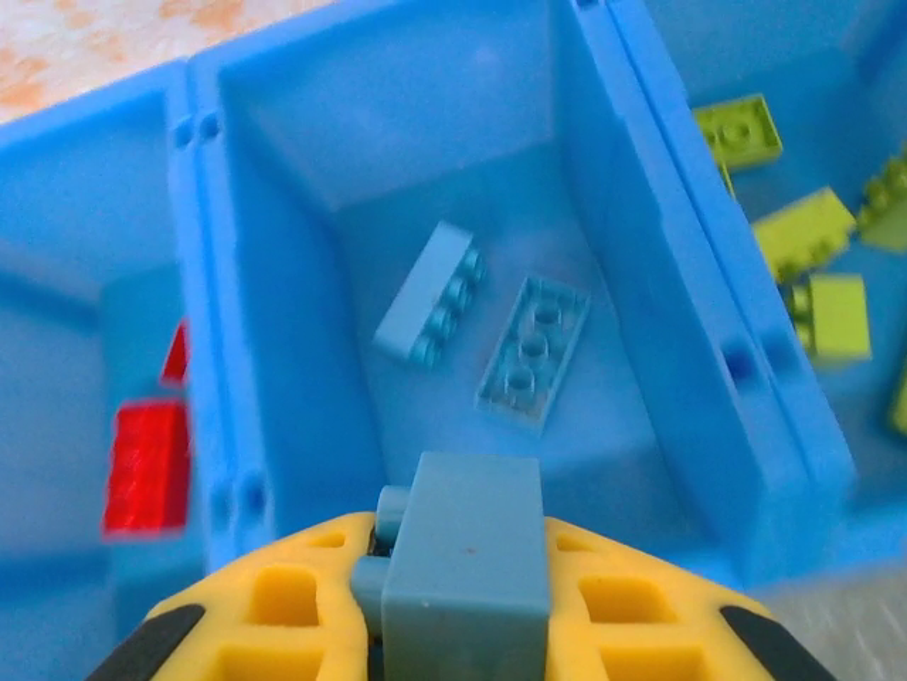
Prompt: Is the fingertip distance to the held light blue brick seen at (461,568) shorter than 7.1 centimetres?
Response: Yes.

